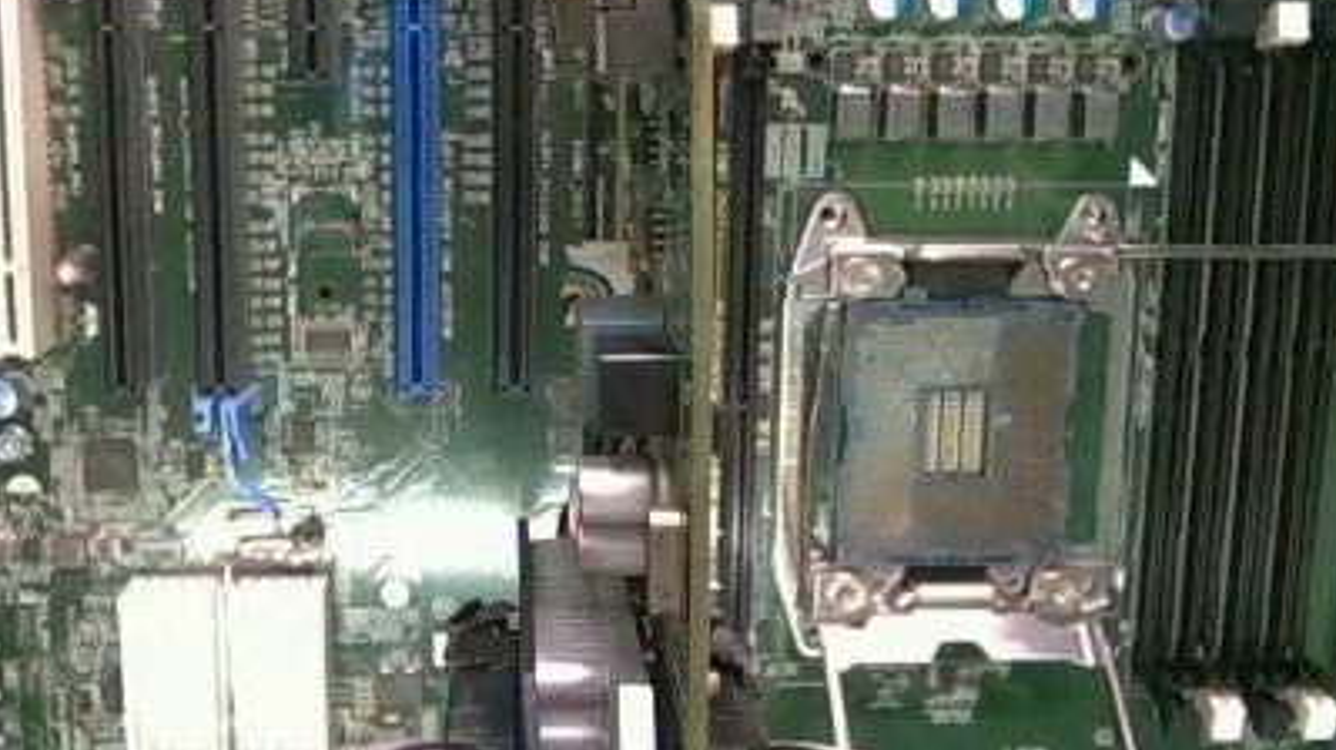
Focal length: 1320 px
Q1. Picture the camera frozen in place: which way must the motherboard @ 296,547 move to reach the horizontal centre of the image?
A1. right

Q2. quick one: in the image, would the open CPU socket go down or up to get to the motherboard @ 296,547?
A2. down

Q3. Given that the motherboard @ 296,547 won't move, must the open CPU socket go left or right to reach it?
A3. left

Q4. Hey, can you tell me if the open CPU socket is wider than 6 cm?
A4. yes

